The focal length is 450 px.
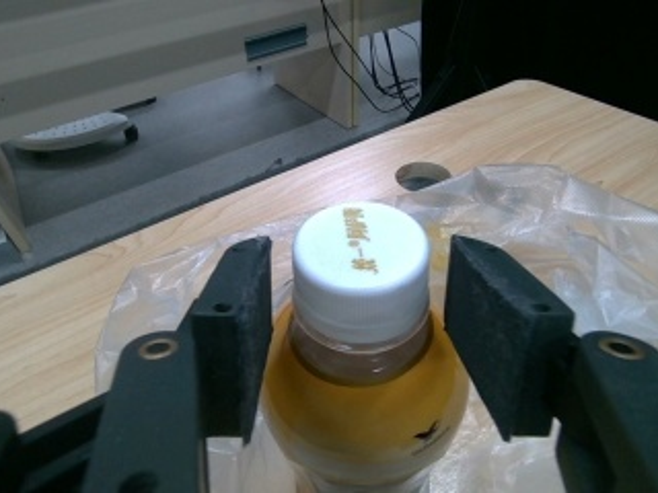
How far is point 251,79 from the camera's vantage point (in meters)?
2.08

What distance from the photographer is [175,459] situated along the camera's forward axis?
0.05 m

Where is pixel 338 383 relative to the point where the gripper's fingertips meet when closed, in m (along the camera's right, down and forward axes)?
(-0.004, 0.019, -0.027)

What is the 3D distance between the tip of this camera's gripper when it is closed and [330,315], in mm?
37

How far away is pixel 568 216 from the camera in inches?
9.62

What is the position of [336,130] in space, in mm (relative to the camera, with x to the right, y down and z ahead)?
(26, -442, 1701)

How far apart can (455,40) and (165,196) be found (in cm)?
101.2

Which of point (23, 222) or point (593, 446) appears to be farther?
point (23, 222)

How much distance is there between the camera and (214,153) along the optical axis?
161.6cm

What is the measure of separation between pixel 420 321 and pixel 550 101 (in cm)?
50.6

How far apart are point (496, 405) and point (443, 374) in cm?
1.3

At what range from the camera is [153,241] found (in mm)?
355

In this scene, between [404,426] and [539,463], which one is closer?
[404,426]

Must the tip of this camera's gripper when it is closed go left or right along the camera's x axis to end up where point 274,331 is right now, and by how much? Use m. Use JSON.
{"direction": "left", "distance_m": 0.018}

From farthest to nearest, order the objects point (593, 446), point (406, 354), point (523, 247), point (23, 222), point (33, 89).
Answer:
point (23, 222)
point (33, 89)
point (523, 247)
point (406, 354)
point (593, 446)

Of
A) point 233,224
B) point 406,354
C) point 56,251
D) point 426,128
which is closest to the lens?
point 406,354

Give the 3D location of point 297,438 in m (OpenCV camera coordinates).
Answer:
(-0.007, 0.039, 0.091)

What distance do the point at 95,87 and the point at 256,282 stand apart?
129.2cm

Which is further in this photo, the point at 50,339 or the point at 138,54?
the point at 138,54

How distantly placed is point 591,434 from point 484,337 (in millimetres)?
25

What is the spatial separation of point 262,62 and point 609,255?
131.4 centimetres

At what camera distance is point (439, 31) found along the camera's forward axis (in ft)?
4.53

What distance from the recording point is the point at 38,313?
30.2 centimetres

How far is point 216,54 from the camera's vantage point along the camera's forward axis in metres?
1.28

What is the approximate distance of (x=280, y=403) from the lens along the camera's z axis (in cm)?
9.2

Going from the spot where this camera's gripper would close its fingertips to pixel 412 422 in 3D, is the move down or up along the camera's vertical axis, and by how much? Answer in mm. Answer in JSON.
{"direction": "down", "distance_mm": 32}

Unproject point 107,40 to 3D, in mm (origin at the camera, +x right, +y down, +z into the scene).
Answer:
(-558, -521, 1099)
